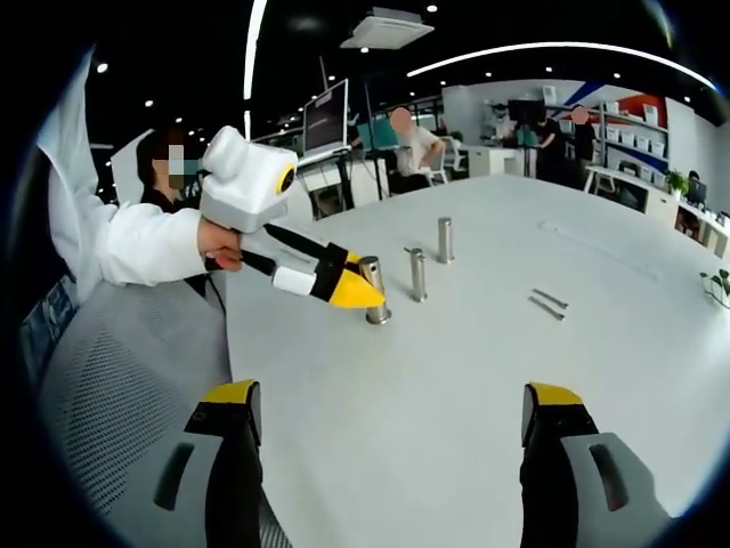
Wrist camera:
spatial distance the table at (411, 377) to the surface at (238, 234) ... 0.184 metres
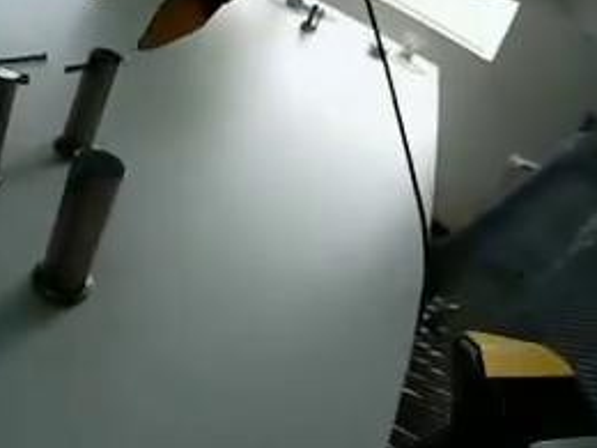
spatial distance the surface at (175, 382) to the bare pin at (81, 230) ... 0.072 metres
